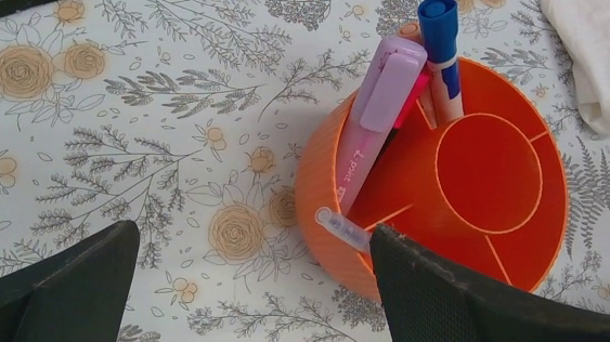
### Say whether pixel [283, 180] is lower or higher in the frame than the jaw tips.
Higher.

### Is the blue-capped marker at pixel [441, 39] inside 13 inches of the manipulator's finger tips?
Yep.

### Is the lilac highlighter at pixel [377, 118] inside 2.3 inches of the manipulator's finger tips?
Nope.

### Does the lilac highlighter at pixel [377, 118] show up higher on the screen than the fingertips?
Yep.

